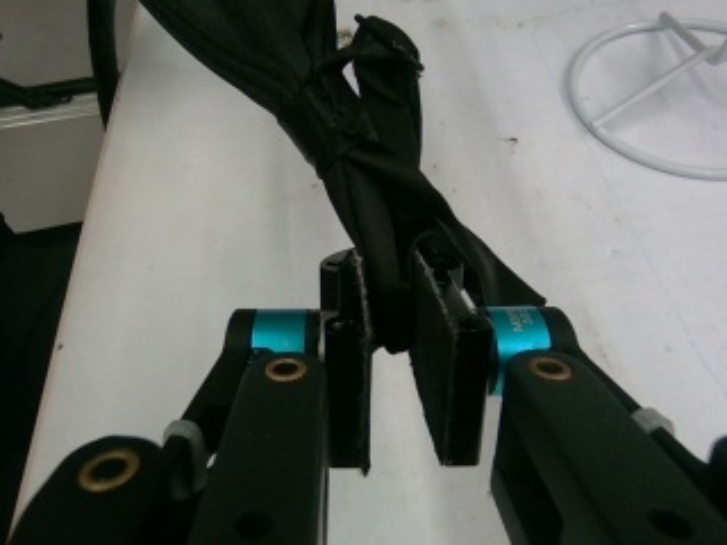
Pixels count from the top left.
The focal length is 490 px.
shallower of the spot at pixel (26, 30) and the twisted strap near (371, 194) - The twisted strap near (371, 194)
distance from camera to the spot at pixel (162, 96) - 13.7 inches
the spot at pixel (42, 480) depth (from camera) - 8.2 inches
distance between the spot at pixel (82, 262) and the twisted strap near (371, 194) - 9.5 inches
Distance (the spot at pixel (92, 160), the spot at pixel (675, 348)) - 49.7 inches
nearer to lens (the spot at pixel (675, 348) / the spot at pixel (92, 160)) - The spot at pixel (675, 348)
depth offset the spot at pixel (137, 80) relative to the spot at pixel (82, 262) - 3.5 inches
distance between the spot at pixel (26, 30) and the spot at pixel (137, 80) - 60.9 inches
